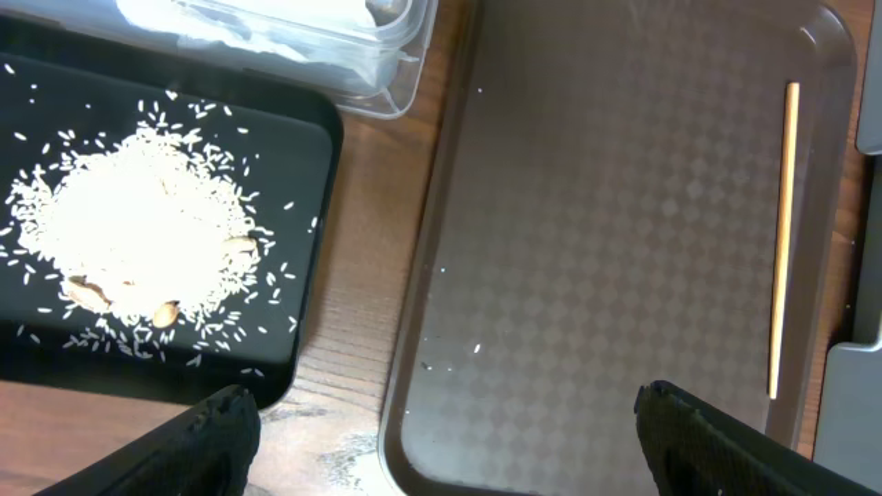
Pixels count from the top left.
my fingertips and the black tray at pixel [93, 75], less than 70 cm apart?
Yes
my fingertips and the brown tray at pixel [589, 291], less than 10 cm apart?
No
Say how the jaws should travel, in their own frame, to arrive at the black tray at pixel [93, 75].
21.5 cm left, 4.8 cm up, 21.9 cm forward
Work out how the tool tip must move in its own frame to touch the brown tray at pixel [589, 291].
10.3 cm right, 9.5 cm down, 20.1 cm forward
